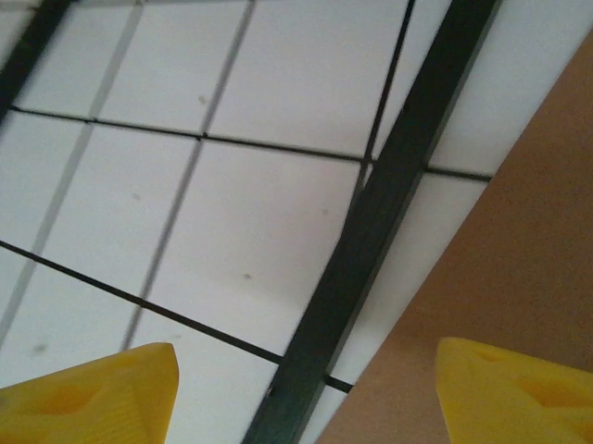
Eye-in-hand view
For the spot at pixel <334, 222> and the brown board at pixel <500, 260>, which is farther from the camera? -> the spot at pixel <334, 222>
